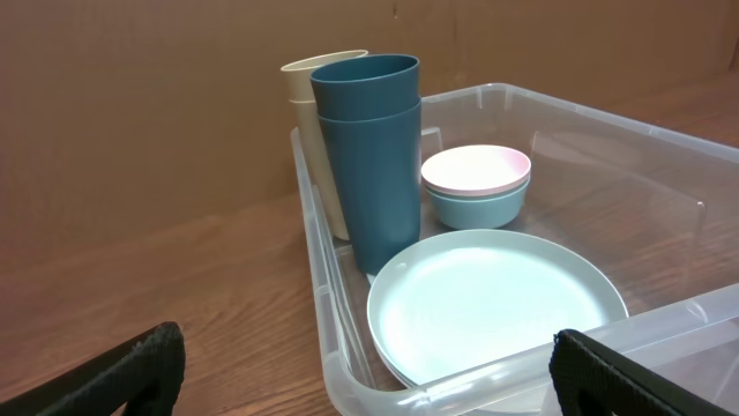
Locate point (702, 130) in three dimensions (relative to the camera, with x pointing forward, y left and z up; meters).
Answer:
(0.571, -0.510, 0.122)

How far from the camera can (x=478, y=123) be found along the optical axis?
48.5 centimetres

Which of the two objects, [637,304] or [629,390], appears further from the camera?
[637,304]

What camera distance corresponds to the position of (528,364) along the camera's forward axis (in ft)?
0.470

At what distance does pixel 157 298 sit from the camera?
0.420 meters

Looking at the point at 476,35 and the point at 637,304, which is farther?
the point at 476,35

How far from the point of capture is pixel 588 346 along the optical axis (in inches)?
3.22

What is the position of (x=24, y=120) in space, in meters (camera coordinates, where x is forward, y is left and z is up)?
(0.471, 0.439, 0.112)

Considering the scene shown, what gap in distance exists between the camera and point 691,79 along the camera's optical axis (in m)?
0.804

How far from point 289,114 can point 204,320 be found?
324 mm

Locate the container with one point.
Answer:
(345, 358)

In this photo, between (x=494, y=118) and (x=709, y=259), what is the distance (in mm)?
272

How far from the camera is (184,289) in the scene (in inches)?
16.84

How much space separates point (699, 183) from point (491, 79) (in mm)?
448

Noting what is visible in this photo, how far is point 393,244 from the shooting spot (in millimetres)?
360

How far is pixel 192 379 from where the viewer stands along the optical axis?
1.028 feet

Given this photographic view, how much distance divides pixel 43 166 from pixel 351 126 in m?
0.474

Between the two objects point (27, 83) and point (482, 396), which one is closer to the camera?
point (482, 396)
